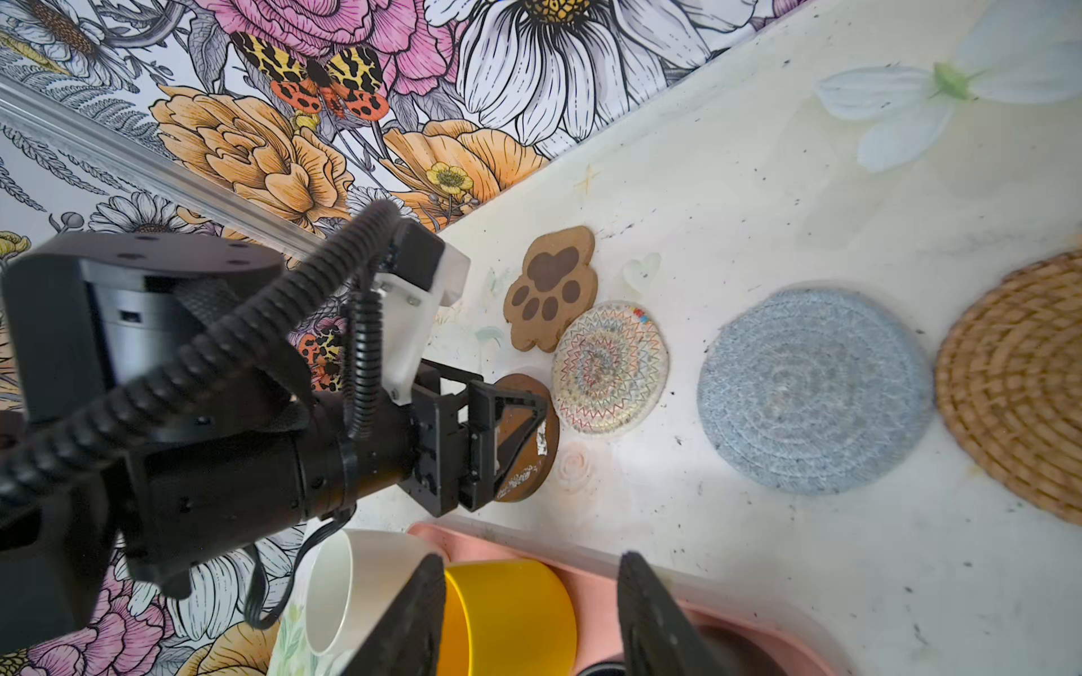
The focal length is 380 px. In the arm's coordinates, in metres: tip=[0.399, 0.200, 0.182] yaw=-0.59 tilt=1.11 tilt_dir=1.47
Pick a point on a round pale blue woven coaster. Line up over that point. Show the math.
Round pale blue woven coaster: at (817, 388)
Going straight down, the gripper lands at: (741, 560)
Gap right in the image: about 0.058 m
Gap up in the image: about 0.077 m
Image right, in the arm's axes = (cos(yaw), sin(yaw)) = (cos(-0.59), sin(-0.59)) = (0.831, -0.556)
Image up, in the arm's axes = (-sin(yaw), cos(yaw)) = (0.556, 0.831)
Move = gap right * image right + gap up * image up = 0.058 * (0.831, -0.556) + 0.077 * (0.556, 0.831) = (0.091, 0.032) m
Goal = tip + move = (0.399, 0.200) + (0.091, 0.032) = (0.490, 0.232) m
Distance to move = sqrt(0.091^2 + 0.032^2) = 0.096 m
Lined up to begin with (within 0.02 m)? 0.096 >= 0.02, so no
